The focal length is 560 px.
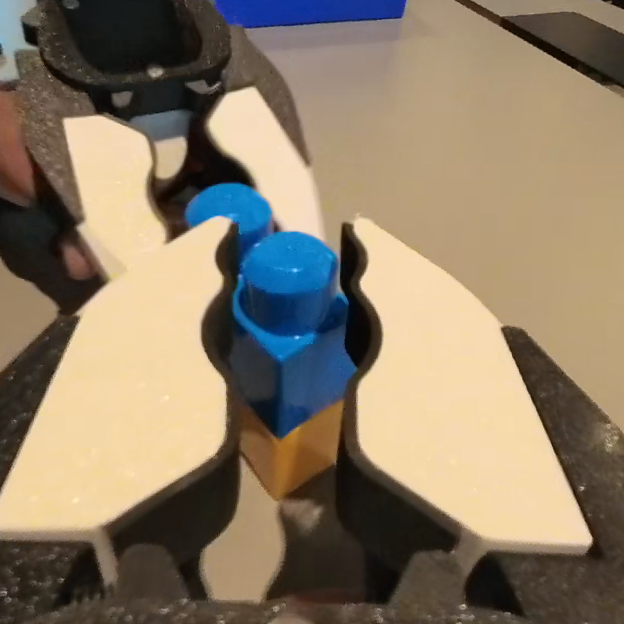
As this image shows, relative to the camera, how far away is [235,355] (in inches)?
6.75

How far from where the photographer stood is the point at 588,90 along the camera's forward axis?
1.546 ft

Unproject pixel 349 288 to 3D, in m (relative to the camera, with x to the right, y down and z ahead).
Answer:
(0.007, -0.006, 0.112)

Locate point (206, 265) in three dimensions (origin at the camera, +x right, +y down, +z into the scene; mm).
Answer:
(-20, -9, 104)

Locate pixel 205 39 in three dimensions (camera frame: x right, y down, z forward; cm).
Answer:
(-4.2, -10.8, 20.6)

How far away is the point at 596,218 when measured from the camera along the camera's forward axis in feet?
1.098

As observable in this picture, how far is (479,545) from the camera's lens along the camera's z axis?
0.214ft

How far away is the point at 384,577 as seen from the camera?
7.36 inches

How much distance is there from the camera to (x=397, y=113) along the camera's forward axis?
0.428 m

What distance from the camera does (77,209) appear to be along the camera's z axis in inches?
6.87

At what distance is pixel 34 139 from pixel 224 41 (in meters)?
0.083

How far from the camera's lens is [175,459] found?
7.1cm

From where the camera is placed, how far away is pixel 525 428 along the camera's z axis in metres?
0.077
